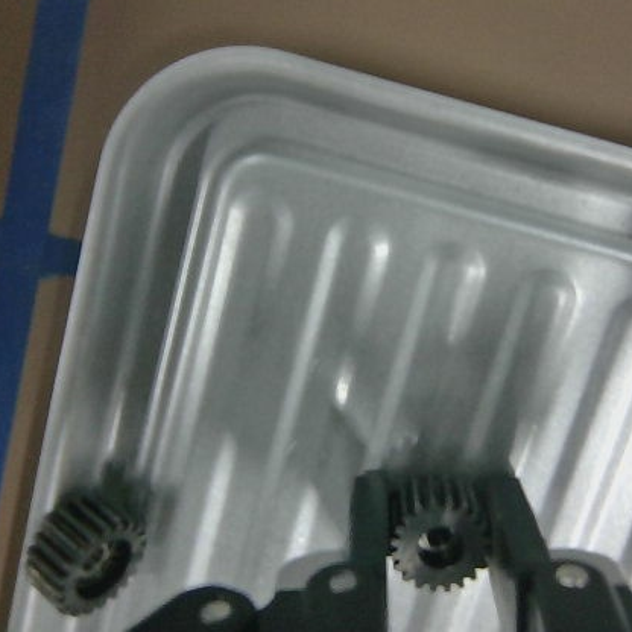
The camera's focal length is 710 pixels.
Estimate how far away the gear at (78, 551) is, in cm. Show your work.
Physical size: about 2.0 cm
Edge pixels: (40, 527), (123, 581)
Apparent size = sqrt((123 - 40)^2 + (581 - 527)^2) = 99 px
Distance = focal length * physical size / apparent size = 710 * 2.0 / 99 = 14.3 cm
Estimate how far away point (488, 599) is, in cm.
15.8
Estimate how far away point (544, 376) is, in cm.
14.8
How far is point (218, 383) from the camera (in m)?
0.151
